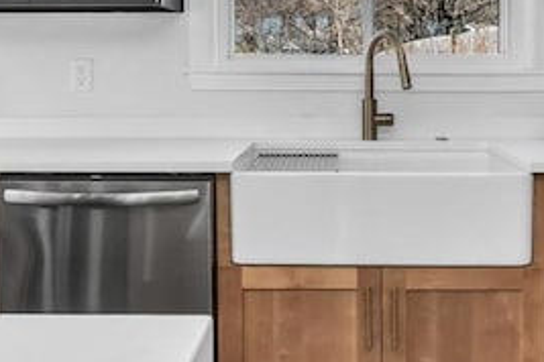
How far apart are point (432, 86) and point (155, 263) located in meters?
1.15

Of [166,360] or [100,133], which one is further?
[100,133]

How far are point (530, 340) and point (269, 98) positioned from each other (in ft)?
3.89

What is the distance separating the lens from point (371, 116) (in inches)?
108

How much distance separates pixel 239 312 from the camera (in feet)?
7.46

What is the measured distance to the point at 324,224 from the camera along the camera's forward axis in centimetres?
219

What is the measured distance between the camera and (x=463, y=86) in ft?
9.23

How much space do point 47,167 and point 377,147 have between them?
1056 mm

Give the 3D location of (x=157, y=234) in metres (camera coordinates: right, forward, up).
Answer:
(-0.30, 2.25, -0.14)

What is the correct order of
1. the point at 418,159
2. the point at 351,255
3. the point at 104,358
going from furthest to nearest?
1. the point at 418,159
2. the point at 351,255
3. the point at 104,358

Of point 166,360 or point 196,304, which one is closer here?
point 166,360

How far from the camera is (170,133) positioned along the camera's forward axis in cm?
290

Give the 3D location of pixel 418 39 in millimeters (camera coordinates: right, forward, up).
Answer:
(518, 2887, 498)

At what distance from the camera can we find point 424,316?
87.9 inches

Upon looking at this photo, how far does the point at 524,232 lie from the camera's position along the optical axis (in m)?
2.15

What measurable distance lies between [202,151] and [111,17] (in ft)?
2.48

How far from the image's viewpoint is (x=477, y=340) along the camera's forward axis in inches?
87.7

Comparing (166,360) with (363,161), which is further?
(363,161)

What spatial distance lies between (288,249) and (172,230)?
1.02 ft

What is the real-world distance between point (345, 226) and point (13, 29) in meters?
1.46

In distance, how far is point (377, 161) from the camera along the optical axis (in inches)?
108

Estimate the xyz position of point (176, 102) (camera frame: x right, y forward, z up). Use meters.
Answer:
(-0.33, 2.90, 0.27)

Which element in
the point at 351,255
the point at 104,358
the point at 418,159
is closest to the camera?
the point at 104,358
